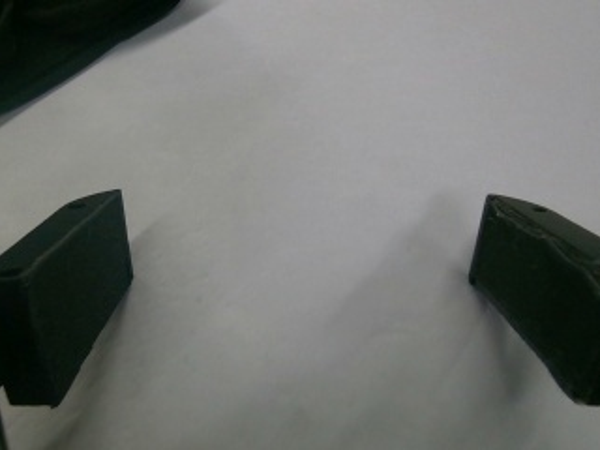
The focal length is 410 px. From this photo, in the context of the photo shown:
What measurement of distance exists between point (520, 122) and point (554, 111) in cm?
1.3

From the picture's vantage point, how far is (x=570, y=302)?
0.070m

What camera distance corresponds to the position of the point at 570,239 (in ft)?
0.242

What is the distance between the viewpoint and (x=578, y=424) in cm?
9.3

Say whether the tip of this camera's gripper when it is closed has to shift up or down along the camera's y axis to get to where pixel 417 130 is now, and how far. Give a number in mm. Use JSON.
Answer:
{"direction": "up", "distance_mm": 24}

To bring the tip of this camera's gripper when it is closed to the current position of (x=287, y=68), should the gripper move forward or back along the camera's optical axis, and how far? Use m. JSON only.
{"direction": "forward", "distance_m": 0.022}

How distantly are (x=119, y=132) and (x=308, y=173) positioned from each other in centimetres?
5.6

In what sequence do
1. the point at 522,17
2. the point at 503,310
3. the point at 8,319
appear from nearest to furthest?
1. the point at 8,319
2. the point at 503,310
3. the point at 522,17

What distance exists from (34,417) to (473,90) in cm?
14.8

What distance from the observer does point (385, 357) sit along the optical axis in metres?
0.095

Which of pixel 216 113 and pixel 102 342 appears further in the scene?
pixel 216 113

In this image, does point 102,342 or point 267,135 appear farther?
point 267,135

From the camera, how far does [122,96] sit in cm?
12.0

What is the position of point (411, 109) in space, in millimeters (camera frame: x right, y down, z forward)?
(34, -36, 127)

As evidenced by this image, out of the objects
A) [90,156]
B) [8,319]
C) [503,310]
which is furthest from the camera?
[90,156]

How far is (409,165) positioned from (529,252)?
47 millimetres

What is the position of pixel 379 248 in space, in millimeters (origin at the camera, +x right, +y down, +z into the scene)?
(20, 6, 107)

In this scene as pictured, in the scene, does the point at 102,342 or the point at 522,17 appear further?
the point at 522,17

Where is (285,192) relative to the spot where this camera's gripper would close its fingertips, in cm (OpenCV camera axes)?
(-0.2, -0.4, 0.3)

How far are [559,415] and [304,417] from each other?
5.7cm

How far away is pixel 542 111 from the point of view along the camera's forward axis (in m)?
0.132

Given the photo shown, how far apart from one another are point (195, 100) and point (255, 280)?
2.34 inches

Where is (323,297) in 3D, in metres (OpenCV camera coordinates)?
(0.006, 0.018, 0.100)

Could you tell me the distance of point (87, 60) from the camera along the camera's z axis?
0.123m

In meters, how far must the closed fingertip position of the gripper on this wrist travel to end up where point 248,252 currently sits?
0.017

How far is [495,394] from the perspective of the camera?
0.309 ft

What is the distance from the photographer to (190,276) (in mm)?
99
